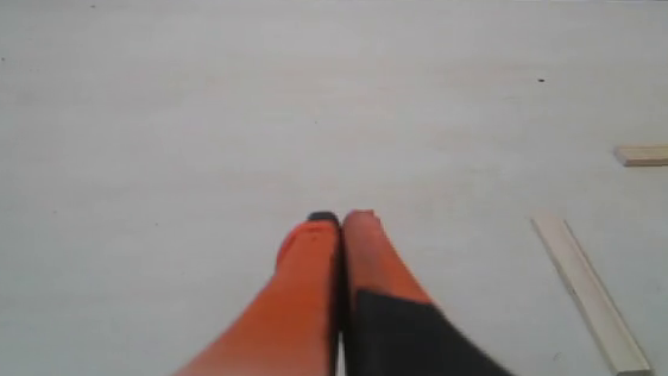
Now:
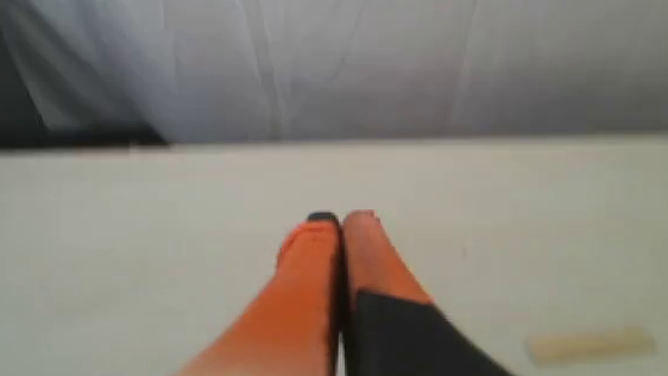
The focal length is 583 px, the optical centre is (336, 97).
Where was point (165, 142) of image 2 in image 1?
hidden
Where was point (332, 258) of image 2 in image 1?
on the gripper
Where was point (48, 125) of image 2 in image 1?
hidden
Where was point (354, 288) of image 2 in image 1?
on the gripper
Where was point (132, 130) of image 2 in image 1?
hidden
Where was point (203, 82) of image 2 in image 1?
out of view
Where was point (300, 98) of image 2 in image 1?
out of view
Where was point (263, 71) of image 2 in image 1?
out of view
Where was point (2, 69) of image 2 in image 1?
out of view
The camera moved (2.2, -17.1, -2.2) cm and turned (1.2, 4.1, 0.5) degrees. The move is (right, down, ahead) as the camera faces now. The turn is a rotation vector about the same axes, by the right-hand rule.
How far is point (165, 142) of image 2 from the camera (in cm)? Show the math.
Same point in image 1: hidden, so can't triangulate
Depth by eye ≈ 90.0 cm
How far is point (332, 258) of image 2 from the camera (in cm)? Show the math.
Same point in image 1: it moves with the camera, so can't triangulate
Depth by eye ≈ 9.5 cm
